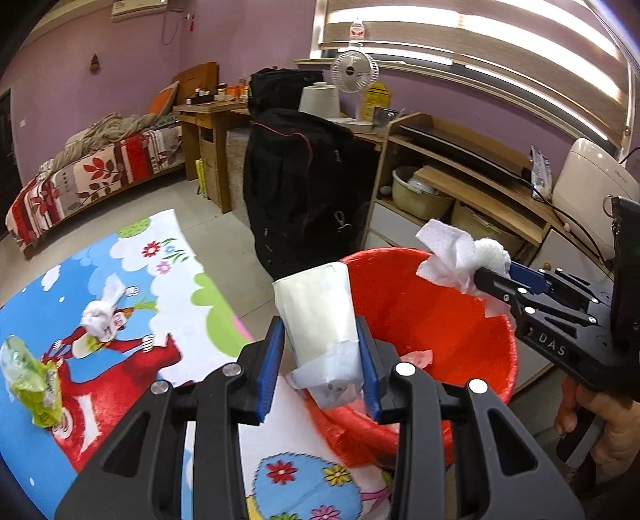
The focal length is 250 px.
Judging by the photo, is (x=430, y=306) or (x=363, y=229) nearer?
(x=430, y=306)

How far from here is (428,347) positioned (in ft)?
1.228

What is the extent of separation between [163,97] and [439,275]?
3.318 m

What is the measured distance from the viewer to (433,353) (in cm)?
36.7

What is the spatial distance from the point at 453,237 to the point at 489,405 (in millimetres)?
136

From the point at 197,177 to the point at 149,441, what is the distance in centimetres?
231.6

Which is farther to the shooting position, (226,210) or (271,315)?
(226,210)

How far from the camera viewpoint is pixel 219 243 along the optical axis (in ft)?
4.340

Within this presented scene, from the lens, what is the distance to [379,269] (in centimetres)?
33.2

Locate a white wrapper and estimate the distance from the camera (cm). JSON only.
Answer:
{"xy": [320, 312], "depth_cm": 11.0}

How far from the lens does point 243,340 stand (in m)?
0.254

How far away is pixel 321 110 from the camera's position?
0.778 m

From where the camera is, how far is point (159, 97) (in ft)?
6.630

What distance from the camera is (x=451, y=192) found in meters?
0.499

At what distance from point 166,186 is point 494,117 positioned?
2.362 metres

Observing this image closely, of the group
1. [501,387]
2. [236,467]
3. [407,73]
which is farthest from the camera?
[407,73]

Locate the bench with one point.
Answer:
(48, 288)

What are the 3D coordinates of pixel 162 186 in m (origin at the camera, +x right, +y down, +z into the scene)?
(-1.436, -0.705, 1.846)

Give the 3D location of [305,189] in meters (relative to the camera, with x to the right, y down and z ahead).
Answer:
(-0.042, -0.219, 0.713)
